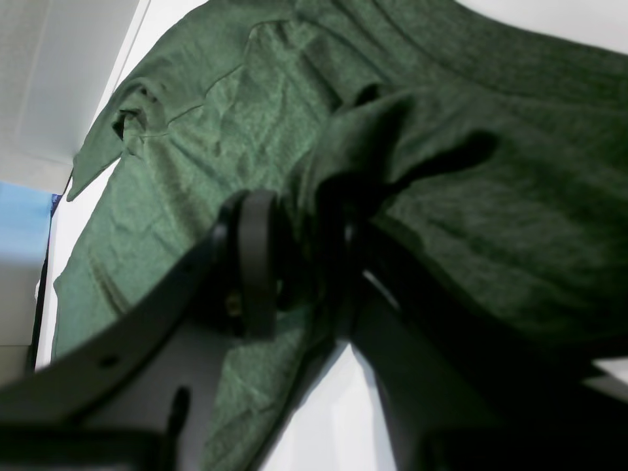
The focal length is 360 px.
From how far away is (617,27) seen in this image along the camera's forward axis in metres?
0.089

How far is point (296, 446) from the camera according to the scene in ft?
0.426

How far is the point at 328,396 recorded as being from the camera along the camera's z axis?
12.4cm

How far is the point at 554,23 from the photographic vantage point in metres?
0.098

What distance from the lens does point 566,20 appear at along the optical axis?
0.098 m
